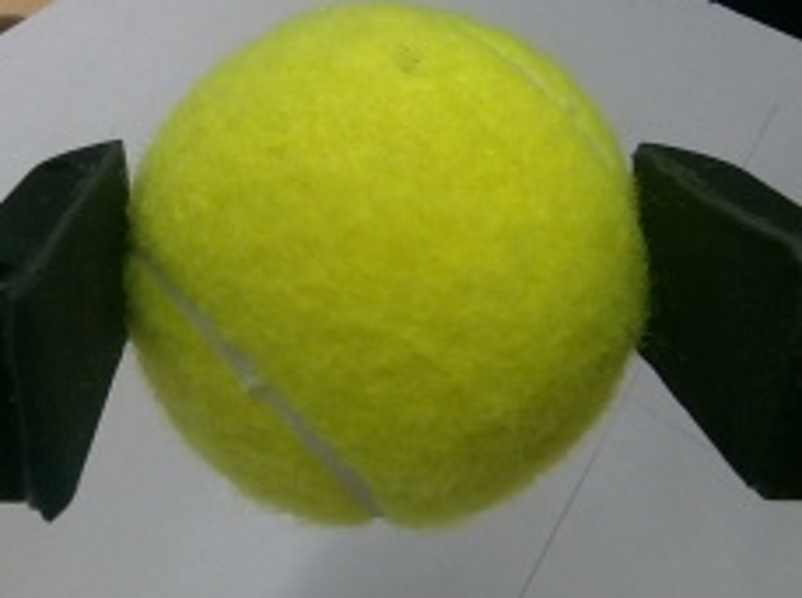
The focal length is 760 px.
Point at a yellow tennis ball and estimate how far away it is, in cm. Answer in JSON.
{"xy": [386, 264], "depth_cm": 6.6}
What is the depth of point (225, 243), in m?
0.069
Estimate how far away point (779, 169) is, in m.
0.336
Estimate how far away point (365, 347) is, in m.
0.067
